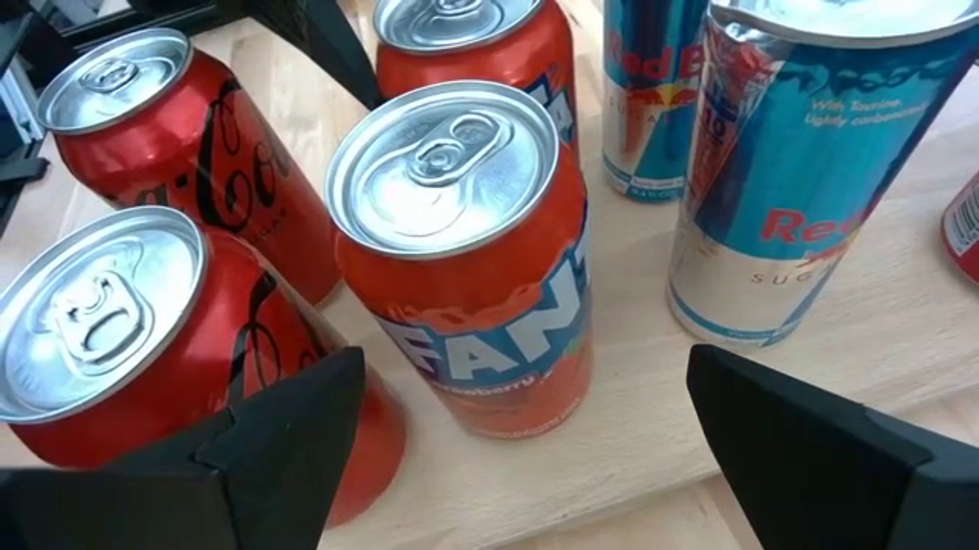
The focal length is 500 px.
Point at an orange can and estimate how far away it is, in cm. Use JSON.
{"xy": [456, 199], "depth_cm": 10.9}
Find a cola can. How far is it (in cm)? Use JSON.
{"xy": [158, 326], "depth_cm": 10.3}
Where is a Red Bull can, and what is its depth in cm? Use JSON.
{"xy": [834, 75], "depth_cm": 9.8}
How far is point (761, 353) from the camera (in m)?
0.198
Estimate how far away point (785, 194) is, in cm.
12.5
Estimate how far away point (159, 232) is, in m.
0.119
